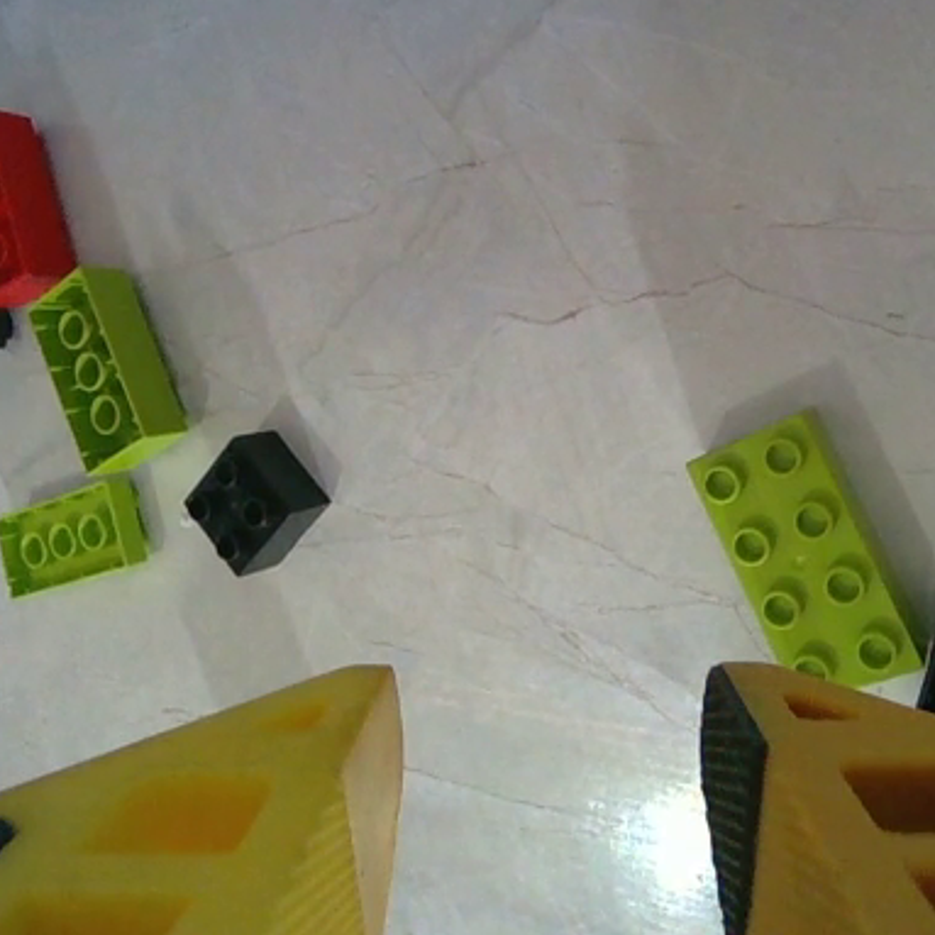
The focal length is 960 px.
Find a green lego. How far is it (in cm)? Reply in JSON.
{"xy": [806, 548], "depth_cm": 22.5}
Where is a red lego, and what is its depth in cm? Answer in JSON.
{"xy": [1, 206], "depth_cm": 33.9}
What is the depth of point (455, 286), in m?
0.284
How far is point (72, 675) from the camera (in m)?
0.361
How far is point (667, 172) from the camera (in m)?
0.256
